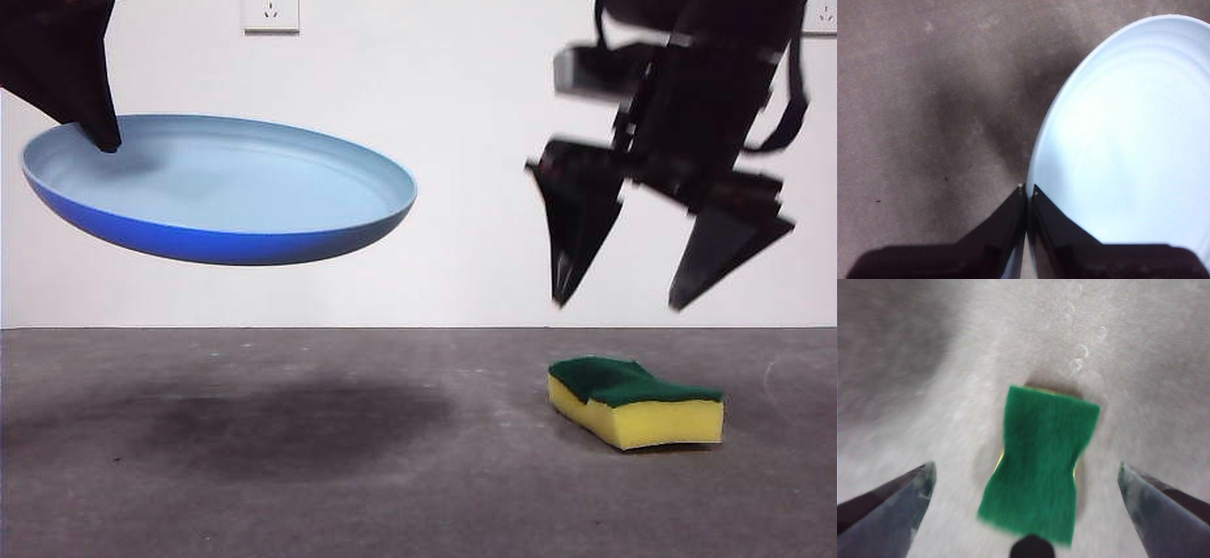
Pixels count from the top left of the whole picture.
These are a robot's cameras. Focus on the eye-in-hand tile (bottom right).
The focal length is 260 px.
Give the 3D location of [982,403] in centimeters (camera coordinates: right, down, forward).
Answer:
(-3.8, -1.1, 22.0)

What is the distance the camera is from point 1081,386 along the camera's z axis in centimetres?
21.8

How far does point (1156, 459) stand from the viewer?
210 mm

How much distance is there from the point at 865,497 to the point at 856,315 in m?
0.203

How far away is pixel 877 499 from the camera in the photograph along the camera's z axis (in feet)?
0.295

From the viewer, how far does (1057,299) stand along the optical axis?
8.93 inches

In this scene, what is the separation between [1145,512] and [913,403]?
0.190 meters

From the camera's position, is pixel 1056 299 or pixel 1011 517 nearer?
pixel 1011 517

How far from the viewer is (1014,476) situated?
18.5cm

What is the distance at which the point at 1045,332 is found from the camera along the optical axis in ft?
0.735

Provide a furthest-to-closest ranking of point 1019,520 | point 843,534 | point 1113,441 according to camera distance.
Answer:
point 1113,441 → point 1019,520 → point 843,534

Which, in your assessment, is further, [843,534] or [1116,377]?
[1116,377]

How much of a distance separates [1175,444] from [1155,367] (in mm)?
65

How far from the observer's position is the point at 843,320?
0.749 ft

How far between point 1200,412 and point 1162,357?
5.4cm

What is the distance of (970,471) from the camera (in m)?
0.215

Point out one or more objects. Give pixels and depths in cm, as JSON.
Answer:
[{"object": "sponge", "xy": [1041, 465], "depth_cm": 18.1}]

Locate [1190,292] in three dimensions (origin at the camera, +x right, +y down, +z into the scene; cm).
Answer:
(13.8, -10.7, 22.3)
